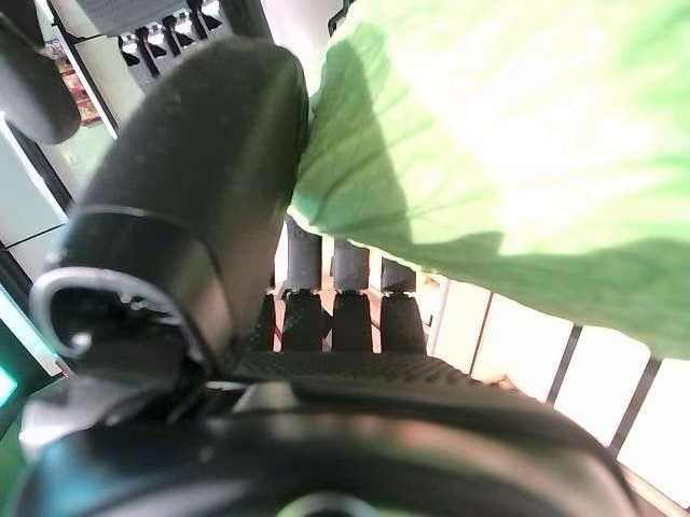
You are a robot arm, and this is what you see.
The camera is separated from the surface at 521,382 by 394 mm.
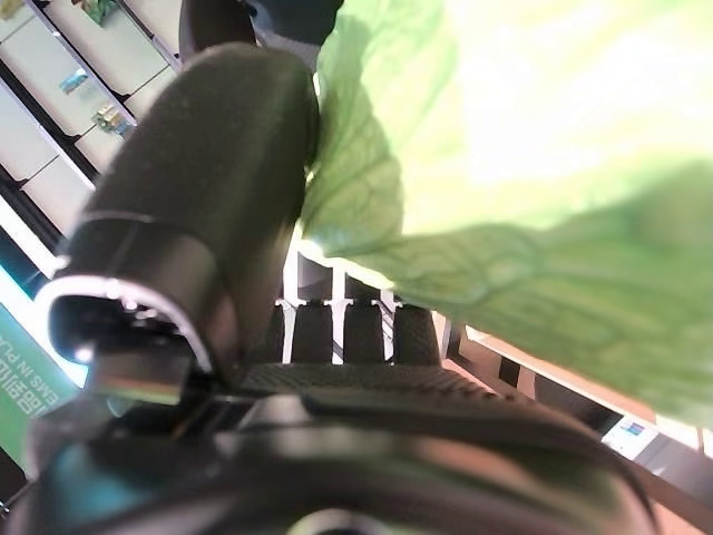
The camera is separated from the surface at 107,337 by 51 mm.
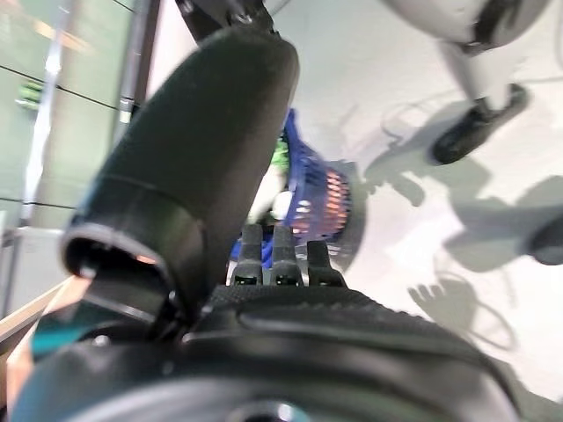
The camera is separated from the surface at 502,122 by 498 mm.
